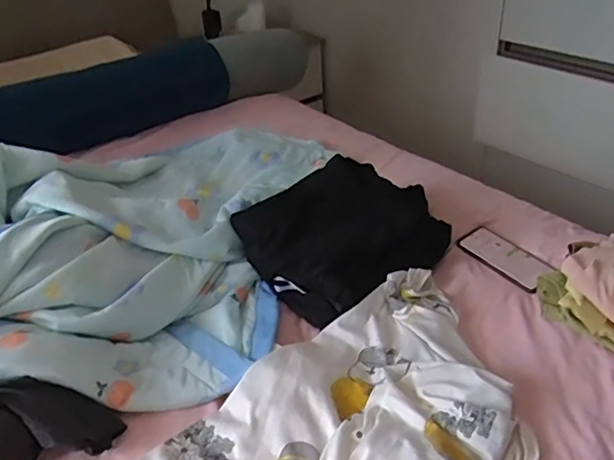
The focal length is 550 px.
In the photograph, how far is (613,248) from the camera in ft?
2.613

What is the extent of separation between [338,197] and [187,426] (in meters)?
0.419

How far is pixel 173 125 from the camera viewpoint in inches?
58.78

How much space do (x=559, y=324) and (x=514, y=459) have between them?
9.67 inches

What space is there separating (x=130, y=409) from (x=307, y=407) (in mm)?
218

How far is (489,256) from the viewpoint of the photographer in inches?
36.36

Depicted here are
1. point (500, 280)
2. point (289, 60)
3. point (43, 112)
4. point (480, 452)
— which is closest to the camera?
point (480, 452)

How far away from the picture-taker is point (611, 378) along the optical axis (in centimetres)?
69.2

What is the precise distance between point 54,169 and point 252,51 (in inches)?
38.12

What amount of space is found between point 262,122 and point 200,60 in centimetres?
24.2

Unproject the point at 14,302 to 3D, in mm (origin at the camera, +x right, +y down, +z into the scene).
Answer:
(-369, 92, 724)

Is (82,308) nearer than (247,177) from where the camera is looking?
Yes

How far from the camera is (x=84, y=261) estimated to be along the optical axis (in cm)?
77.4

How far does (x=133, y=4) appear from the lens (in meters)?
1.990

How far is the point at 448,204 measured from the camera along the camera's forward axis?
102.6cm

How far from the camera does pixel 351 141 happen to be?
4.501 feet

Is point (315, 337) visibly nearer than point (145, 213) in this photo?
Yes

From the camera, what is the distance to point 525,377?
708mm

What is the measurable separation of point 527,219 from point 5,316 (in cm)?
84.0

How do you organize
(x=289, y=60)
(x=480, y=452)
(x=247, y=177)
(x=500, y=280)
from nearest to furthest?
1. (x=480, y=452)
2. (x=500, y=280)
3. (x=247, y=177)
4. (x=289, y=60)

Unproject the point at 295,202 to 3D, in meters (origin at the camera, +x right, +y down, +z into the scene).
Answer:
(-0.018, -0.044, 0.909)

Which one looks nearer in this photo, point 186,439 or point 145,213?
point 186,439

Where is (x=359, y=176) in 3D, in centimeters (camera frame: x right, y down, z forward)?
(8.9, -9.1, 93.3)
